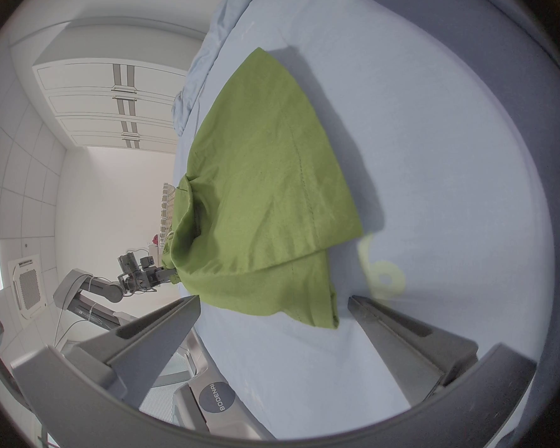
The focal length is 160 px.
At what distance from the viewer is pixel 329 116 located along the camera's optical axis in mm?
86

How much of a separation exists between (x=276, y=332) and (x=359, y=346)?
0.07 meters

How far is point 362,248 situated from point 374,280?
0.053 feet

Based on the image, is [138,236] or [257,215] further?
[138,236]

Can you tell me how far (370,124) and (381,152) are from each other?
1.7 centimetres

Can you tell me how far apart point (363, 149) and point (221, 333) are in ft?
0.97

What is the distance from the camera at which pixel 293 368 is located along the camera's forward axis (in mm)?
103

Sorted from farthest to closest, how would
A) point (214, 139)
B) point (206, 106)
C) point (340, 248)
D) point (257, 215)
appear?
point (206, 106) > point (214, 139) > point (257, 215) > point (340, 248)

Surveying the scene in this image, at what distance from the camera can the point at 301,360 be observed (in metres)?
0.10

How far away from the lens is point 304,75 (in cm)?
10.0

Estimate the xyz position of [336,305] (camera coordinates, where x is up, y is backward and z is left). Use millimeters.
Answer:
(-45, -83, -32)

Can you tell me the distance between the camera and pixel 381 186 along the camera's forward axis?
67 mm

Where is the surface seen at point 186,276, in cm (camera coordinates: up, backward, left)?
(-6.8, -18.3, 11.9)

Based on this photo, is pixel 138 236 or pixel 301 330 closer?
pixel 301 330

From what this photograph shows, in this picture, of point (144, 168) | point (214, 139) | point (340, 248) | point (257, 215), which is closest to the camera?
point (340, 248)

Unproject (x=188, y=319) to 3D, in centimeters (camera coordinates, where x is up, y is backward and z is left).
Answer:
(-5.3, -7.4, 5.0)

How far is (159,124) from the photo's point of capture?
52.19 inches

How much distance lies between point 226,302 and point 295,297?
8.1cm

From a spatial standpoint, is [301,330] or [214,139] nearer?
[301,330]

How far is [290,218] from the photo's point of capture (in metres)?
0.10

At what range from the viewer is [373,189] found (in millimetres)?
70

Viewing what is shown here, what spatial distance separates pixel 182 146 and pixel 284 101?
2.746ft

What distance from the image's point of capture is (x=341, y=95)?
0.08 metres
